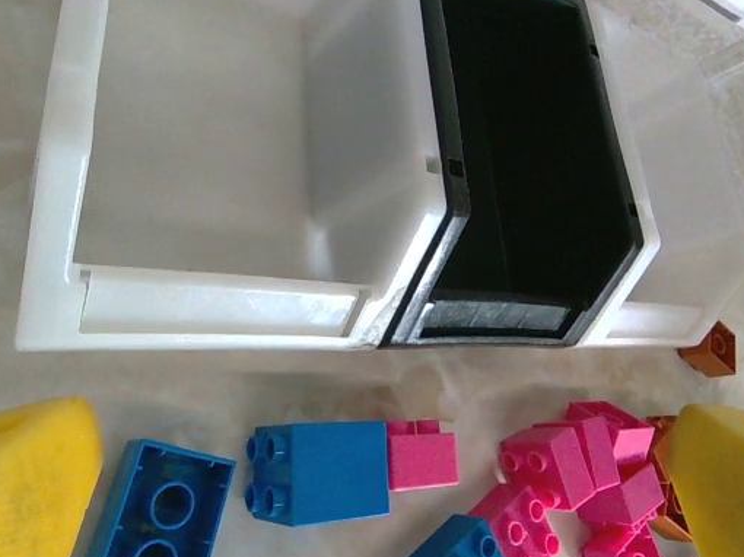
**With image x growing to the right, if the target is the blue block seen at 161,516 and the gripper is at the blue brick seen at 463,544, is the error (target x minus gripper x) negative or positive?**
Negative

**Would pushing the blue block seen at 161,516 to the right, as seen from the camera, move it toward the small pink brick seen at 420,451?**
Yes

